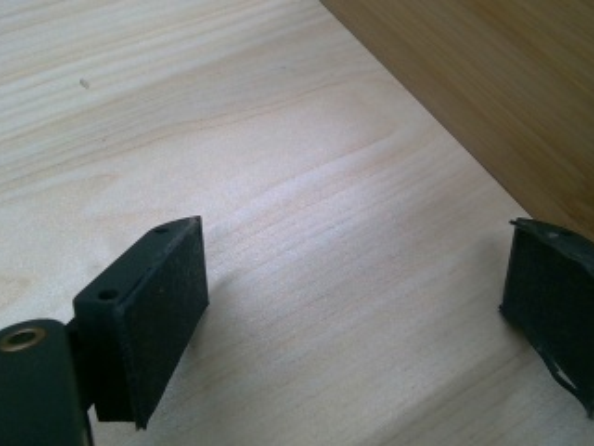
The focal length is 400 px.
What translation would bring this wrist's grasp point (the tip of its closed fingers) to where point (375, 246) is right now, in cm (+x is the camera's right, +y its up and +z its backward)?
(1.2, -0.1, -3.6)

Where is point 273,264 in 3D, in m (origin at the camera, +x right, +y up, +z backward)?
(-0.008, -0.015, -0.147)

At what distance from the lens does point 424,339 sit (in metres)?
0.133

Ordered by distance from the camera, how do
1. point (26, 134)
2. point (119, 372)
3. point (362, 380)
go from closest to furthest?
1. point (119, 372)
2. point (362, 380)
3. point (26, 134)

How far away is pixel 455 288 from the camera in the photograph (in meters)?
0.140

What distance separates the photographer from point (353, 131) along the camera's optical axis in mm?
174

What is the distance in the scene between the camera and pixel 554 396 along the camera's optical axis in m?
0.111

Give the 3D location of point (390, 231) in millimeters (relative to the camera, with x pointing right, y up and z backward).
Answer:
(36, -3, -151)

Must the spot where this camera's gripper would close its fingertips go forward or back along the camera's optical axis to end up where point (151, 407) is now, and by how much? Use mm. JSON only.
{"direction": "back", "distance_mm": 38}

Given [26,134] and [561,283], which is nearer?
[561,283]

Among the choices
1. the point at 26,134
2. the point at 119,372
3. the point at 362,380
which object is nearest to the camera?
the point at 119,372

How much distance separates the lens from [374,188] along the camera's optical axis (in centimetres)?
16.0

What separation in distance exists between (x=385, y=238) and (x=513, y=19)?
0.083 meters

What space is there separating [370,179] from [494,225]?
0.051 metres

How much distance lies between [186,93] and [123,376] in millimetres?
147

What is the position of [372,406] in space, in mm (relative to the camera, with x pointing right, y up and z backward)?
(24, -57, -124)

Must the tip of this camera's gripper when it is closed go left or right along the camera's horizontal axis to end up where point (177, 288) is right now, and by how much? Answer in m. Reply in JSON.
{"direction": "left", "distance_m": 0.042}

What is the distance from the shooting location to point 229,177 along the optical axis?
6.51 inches

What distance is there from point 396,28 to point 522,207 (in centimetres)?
9.3

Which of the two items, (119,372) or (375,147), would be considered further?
(375,147)

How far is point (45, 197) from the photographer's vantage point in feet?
0.539

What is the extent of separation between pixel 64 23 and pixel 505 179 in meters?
0.221

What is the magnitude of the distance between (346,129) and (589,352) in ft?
0.408

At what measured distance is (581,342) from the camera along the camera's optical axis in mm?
78

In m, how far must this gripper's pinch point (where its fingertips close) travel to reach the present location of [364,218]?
0.044

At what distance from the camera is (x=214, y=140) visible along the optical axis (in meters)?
0.174
